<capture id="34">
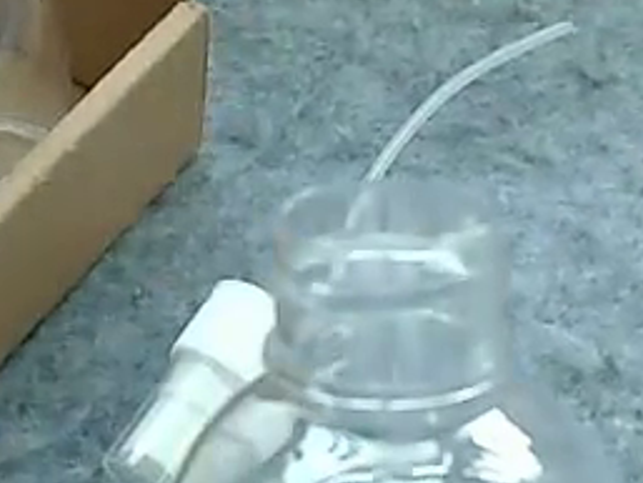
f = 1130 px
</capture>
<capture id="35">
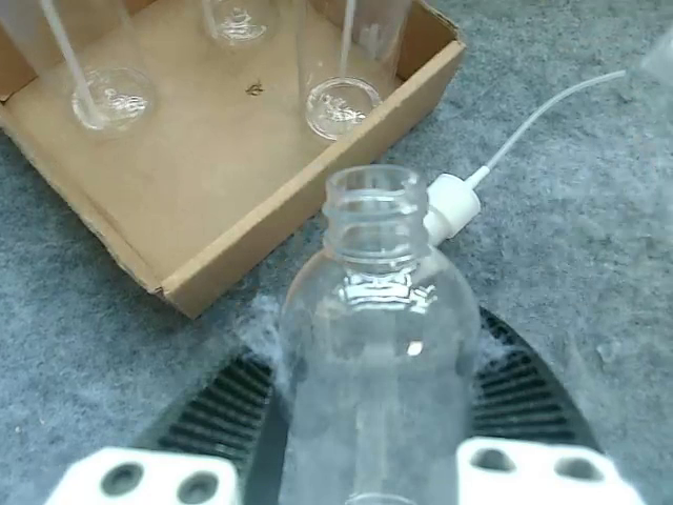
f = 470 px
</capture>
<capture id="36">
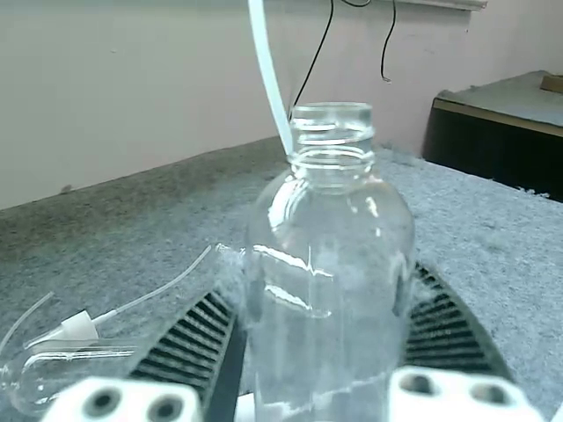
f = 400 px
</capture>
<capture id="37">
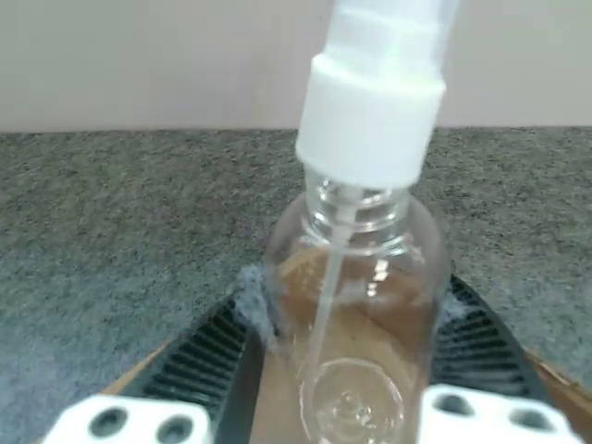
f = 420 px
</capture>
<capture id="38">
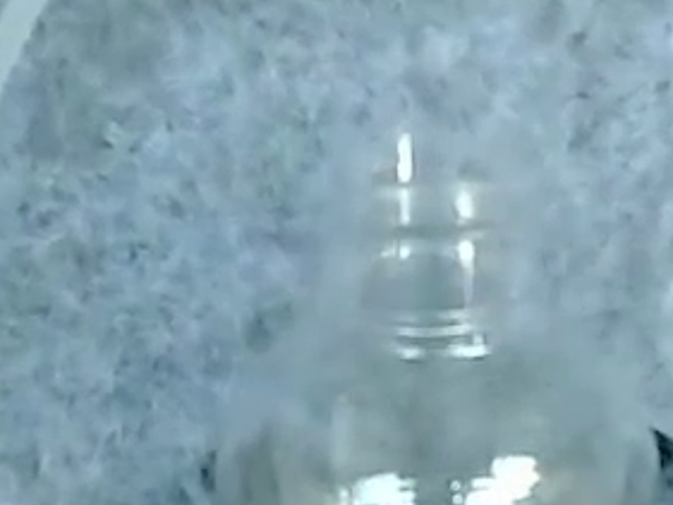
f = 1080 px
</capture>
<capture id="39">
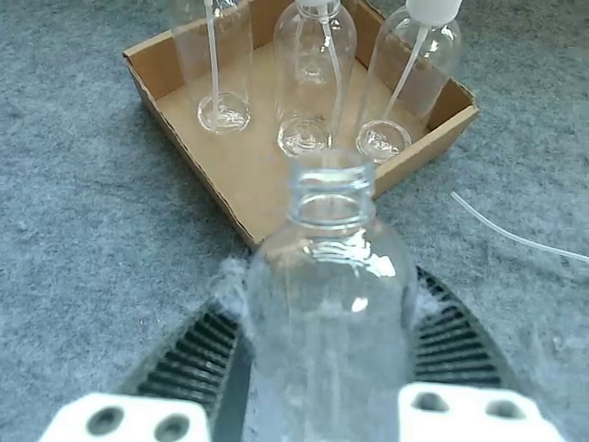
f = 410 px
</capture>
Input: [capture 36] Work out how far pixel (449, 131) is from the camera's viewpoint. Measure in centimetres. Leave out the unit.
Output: 121.4
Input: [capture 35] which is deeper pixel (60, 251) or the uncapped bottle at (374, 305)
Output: pixel (60, 251)
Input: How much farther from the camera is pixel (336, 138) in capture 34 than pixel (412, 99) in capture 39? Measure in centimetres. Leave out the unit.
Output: 5.0
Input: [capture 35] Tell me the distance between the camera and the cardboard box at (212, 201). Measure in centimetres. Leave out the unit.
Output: 21.1
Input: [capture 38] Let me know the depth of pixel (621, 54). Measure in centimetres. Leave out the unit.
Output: 11.5
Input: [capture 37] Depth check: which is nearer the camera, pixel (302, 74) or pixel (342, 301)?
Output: pixel (342, 301)
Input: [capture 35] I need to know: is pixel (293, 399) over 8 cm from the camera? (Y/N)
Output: Y
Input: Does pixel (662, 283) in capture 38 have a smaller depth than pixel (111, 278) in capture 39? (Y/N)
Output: Y
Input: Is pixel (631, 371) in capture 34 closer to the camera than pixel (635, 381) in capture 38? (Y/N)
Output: N
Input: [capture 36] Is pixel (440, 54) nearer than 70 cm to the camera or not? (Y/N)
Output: N
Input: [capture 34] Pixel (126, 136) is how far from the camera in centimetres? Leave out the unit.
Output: 21.5
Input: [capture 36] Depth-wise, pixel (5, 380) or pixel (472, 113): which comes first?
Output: pixel (5, 380)
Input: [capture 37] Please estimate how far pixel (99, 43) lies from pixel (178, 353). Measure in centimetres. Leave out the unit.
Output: 24.3
